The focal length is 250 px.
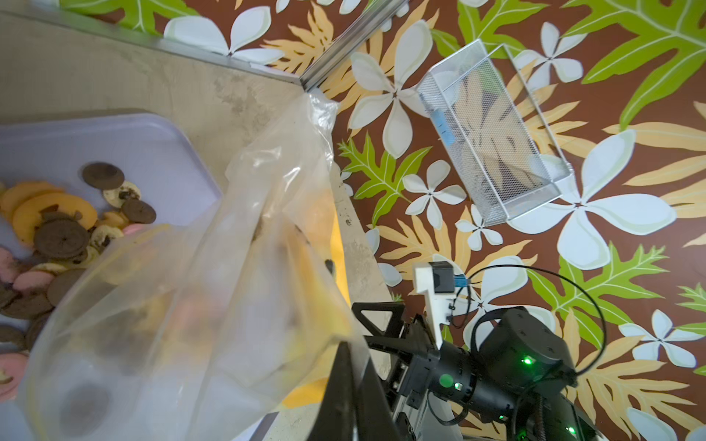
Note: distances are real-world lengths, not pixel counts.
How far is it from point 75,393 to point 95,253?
0.105 meters

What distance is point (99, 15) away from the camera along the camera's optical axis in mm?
318

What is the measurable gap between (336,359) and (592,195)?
1.875 ft

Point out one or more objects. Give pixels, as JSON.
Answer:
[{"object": "bag", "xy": [164, 325]}]

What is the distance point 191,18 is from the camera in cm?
37.7

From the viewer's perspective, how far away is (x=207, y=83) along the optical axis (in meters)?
0.399

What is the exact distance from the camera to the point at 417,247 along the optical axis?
0.641 m

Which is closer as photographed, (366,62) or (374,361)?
(374,361)

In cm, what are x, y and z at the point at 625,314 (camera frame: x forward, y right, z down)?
(45.6, 50.7, 16.7)

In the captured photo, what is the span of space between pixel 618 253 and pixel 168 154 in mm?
734

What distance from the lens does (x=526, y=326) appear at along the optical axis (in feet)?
0.864

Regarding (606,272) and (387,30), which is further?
(387,30)

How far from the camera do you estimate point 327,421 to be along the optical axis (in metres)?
0.061

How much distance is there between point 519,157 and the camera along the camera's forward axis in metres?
0.484

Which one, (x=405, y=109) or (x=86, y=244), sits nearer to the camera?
(x=86, y=244)

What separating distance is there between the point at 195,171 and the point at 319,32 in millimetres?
405

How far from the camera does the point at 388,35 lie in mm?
557

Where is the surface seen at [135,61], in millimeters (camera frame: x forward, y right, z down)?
(322, -281, -191)
